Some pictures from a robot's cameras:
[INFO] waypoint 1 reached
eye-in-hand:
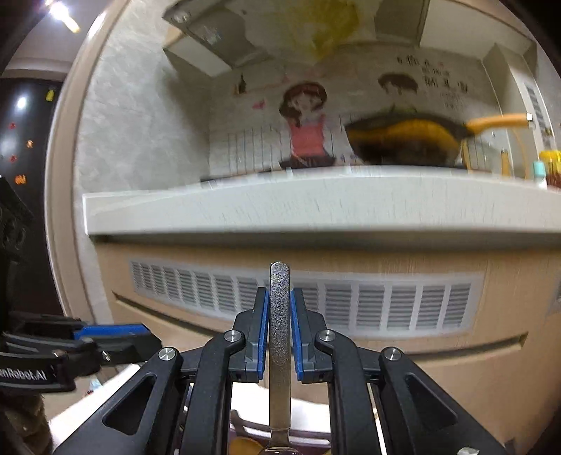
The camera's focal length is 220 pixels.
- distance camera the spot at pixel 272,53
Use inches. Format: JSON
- {"value_in": 27.8}
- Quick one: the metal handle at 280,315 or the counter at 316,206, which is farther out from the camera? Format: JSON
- {"value": "counter"}
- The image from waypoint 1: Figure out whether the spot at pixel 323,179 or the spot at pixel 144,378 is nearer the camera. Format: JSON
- {"value": "spot at pixel 144,378"}
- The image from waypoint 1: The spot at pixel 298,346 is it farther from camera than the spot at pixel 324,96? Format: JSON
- {"value": false}
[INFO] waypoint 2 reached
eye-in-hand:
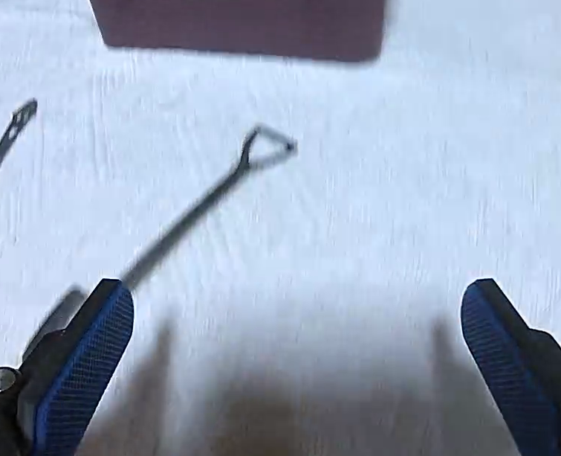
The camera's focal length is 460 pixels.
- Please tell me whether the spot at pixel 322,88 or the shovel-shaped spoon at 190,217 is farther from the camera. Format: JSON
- {"value": "spot at pixel 322,88"}
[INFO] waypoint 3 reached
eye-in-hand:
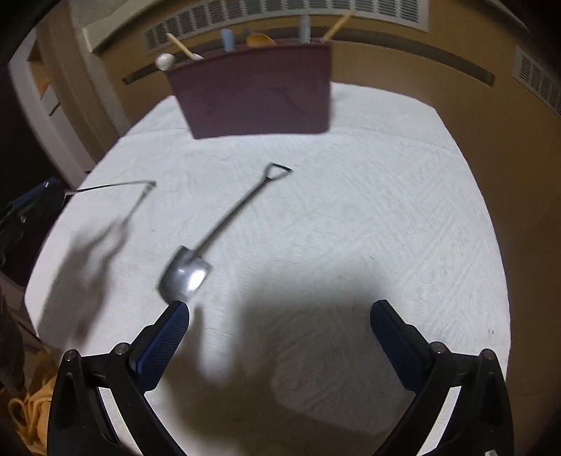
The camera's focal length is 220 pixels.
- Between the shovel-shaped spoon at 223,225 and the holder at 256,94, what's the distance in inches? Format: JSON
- {"value_in": 5.5}
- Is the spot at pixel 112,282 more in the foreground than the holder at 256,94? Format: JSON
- {"value": true}
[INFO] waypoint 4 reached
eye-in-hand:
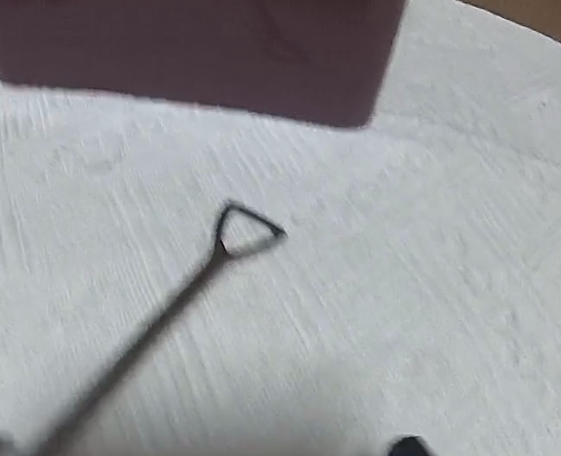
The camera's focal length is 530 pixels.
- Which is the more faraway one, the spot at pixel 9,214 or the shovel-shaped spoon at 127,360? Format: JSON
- {"value": "spot at pixel 9,214"}
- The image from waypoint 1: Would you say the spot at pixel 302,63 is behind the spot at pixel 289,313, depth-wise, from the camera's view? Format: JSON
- {"value": true}
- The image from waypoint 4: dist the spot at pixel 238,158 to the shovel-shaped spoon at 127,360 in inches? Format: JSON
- {"value_in": 3.7}
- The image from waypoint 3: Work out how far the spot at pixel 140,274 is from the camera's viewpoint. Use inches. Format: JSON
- {"value_in": 5.9}
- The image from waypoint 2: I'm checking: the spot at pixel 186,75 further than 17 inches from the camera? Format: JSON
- {"value": false}
